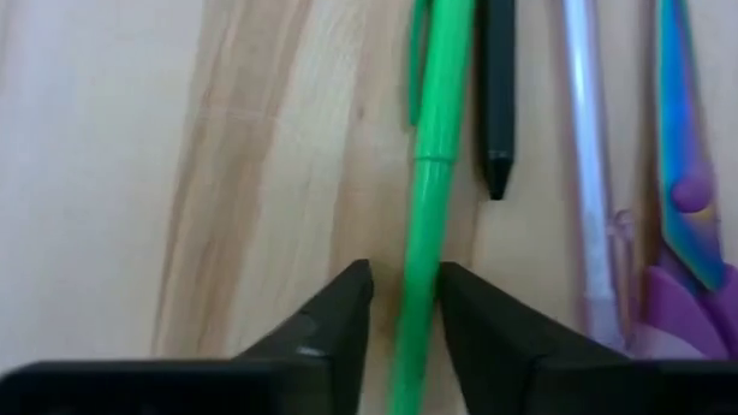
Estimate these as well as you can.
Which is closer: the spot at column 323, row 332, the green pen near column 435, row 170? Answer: The spot at column 323, row 332
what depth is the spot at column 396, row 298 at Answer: 10.5 cm
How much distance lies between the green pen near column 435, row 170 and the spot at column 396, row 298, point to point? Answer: 3.6 cm
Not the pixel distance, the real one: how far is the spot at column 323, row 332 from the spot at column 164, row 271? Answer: 5.7 cm
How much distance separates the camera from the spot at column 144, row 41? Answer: 9.8 cm
